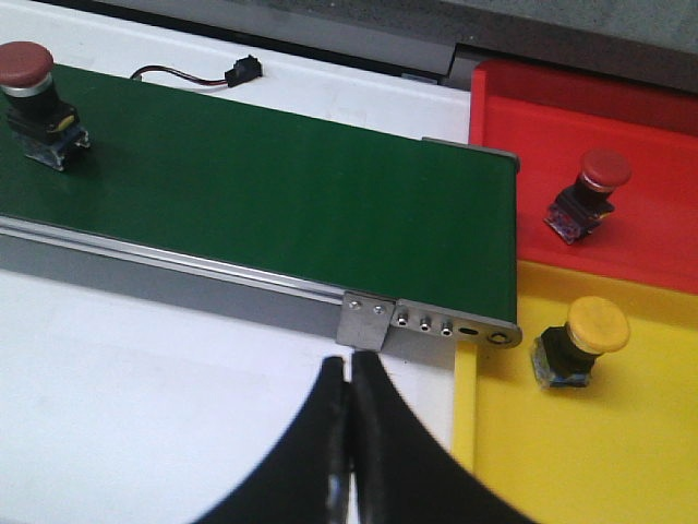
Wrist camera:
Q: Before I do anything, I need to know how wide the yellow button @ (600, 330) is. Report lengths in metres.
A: 0.037 meters
